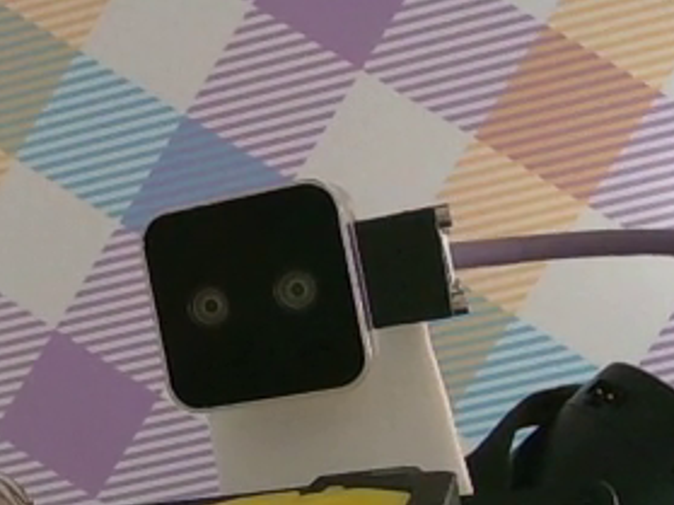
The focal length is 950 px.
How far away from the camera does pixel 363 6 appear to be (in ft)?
2.163

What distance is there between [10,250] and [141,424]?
0.505 ft

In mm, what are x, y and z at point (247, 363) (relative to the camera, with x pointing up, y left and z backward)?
(-22, 18, -187)

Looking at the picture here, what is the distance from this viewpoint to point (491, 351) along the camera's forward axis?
0.669m

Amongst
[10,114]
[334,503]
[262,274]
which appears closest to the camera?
[334,503]

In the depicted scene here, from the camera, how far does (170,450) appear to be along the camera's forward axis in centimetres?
65.5

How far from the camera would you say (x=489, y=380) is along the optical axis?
26.32 inches

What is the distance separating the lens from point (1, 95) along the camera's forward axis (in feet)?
2.116

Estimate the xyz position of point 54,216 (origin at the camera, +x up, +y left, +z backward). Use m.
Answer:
(0.026, 0.198, -0.648)

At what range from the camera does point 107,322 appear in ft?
2.137

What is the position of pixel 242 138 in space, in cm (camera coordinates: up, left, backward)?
(7.8, 6.6, -65.6)

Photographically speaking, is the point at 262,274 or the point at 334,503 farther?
the point at 262,274

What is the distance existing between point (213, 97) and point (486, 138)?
186 millimetres

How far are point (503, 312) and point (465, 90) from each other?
5.99 inches

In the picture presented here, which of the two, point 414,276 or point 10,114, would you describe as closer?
point 414,276

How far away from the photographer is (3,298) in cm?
64.6

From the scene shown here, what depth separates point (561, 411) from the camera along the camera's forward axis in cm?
26.7

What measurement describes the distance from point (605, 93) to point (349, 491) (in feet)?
1.845

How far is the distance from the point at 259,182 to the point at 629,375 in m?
0.423

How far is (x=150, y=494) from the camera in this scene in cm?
65.4

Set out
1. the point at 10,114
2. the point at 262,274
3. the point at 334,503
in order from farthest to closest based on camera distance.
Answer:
the point at 10,114
the point at 262,274
the point at 334,503

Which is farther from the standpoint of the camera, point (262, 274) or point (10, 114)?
point (10, 114)

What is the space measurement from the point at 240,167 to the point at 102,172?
3.79 inches
